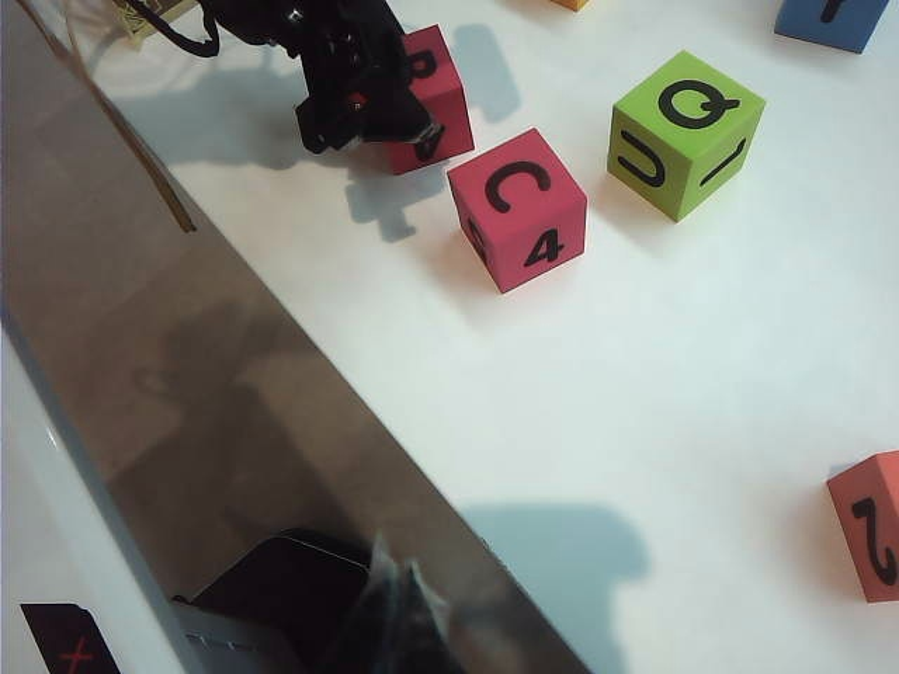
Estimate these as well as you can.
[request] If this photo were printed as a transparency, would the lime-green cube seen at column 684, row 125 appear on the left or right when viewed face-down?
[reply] left
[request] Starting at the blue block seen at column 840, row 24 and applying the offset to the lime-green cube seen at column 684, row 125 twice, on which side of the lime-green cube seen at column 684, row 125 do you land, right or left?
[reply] left
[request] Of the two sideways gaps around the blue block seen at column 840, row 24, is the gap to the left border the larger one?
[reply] yes
